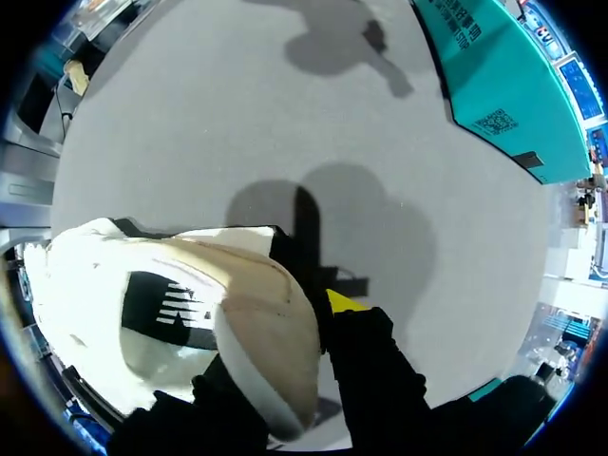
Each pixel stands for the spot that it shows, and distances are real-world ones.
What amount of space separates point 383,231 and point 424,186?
57 mm

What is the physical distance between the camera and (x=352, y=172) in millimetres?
152

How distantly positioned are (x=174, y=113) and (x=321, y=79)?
145 mm

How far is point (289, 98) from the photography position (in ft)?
0.496

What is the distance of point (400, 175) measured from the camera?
0.506ft

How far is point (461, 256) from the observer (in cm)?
15.6

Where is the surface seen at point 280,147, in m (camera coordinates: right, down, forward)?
(-0.022, -0.055, 0.150)

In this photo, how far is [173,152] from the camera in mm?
145

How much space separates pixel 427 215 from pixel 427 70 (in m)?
0.178

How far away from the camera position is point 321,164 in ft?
0.496

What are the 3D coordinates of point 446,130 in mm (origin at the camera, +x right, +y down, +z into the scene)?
(144, -91, 158)

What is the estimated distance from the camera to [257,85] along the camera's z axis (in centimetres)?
15.0

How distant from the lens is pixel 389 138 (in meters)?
0.155

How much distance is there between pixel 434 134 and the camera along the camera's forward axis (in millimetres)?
157

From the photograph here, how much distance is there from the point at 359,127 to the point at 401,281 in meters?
0.135

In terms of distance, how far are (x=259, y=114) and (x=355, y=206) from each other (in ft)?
0.359

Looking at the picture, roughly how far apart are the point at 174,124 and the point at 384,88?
0.204 meters

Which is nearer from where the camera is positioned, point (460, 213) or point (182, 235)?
point (182, 235)

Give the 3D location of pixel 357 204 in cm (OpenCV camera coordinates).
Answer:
(3.8, -1.1, 15.2)
